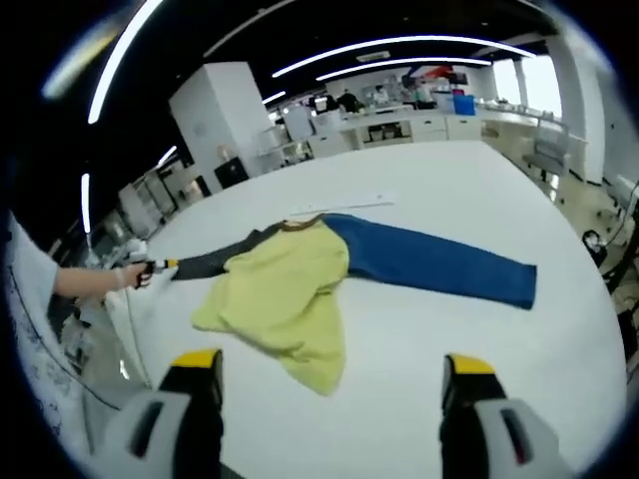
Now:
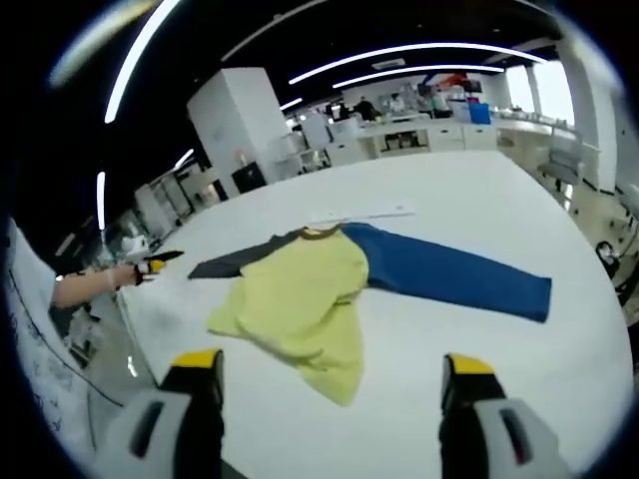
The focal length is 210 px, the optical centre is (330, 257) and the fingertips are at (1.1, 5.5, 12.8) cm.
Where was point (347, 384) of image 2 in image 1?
[329, 375]
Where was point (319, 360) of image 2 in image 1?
[300, 352]
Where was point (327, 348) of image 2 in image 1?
[309, 340]
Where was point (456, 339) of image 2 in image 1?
[440, 329]
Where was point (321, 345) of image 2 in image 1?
[303, 337]
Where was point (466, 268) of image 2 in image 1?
[449, 256]
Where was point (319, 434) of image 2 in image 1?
[304, 426]
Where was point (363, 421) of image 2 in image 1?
[348, 412]
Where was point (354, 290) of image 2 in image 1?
[335, 280]
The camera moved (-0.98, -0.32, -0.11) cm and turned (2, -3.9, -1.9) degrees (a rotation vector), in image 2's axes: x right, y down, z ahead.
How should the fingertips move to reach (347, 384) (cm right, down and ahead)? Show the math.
In image 1: (329, 375)
Lens distortion: too large to triangulate
Estimated depth ≈ 21.4 cm
Right of the camera ≈ 2.0 cm
Down from the camera ≈ 15.0 cm
From the fingertips = (right, down, depth) − fingertips = (2.0, 15.0, 21.4) − (1.1, 5.5, 12.8) = (0.9, 9.5, 8.6) cm
Would closing now pinch that exact spot? no
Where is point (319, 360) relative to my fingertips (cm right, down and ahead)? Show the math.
In image 1: (300, 352)
Lens distortion: small
Corrected for the turn = (300, 352) rotated by (-2, 3.9, 1.9) degrees = (311, 359)
Disparity in x = 311 − 319 = -8 px, too small to triangulate
Estimated depth ≈ 24.0 cm
Right of the camera ≈ -1.4 cm
Down from the camera ≈ 12.9 cm
From the fingertips = (right, down, depth) − fingertips = (-1.4, 12.9, 24.0) − (1.1, 5.5, 12.8) = (-2.5, 7.4, 11.2) cm
Would closing now pinch that exact spot? no
